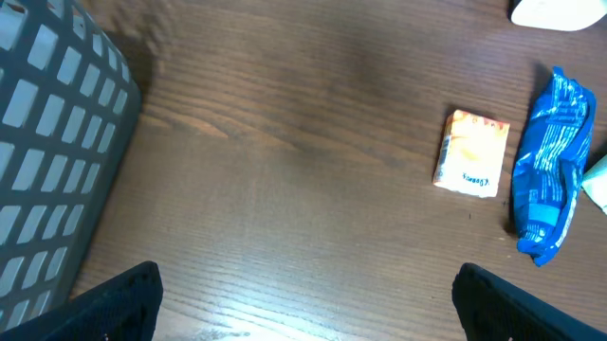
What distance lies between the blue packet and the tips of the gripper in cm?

32.5

